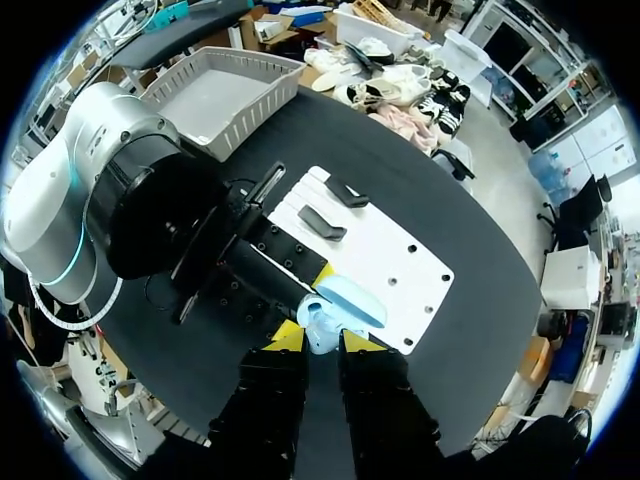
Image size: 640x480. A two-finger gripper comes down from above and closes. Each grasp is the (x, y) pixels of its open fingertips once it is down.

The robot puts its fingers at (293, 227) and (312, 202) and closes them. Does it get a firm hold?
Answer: Yes

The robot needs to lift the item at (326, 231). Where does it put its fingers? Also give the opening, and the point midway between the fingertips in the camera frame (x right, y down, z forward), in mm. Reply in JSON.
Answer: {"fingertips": [[299, 206], [343, 247]], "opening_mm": 85, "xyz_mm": [-4, -35, 294]}

